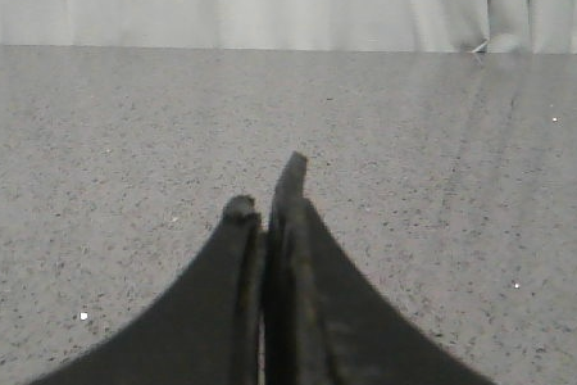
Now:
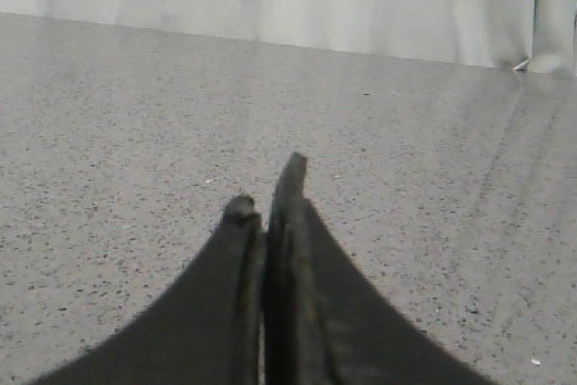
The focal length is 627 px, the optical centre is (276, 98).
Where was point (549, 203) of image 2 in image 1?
[509, 198]
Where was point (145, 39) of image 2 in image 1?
[105, 57]
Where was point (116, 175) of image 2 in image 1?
[80, 217]
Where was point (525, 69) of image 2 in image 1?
[484, 51]
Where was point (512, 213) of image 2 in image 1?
[473, 213]
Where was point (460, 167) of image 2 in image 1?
[423, 168]
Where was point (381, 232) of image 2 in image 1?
hidden
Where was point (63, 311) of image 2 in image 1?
out of view
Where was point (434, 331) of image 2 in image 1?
hidden
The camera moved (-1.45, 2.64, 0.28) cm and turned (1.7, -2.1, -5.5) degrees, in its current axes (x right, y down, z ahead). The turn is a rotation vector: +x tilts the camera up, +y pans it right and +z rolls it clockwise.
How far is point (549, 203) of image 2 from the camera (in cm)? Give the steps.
Match in image 1: (509, 198)
Lens distortion: small
Without the rotation = (509, 198) rotated by (-1.7, 2.1, 5.5) degrees = (525, 242)
Shift in y = 242 − 203 = 39 px
Pixels from centre = 242 − 98 = 144 px
Depth = (focal length × move down − pixels from centre × move ahead) ÷ shift = (627 × 2.64 − 144 × 0.28) ÷ 39 = (1655.28 − 40.32) ÷ 39 = 1614.96 ÷ 39 = 41.4 cm
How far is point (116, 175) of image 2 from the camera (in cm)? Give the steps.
Match in image 1: (80, 217)
Lens distortion: small
Without the rotation = (80, 217) rotated by (-1.7, 2.1, 5.5) degrees = (93, 217)
Shift in y = 217 − 175 = 42 px
Pixels from centre = 217 − 98 = 119 px
Depth = (focal length × move down − pixels from centre × move ahead) ÷ shift = (627 × 2.64 − 119 × 0.28) ÷ 42 = (1655.28 − 33.32) ÷ 42 = 1621.96 ÷ 42 = 38.6 cm
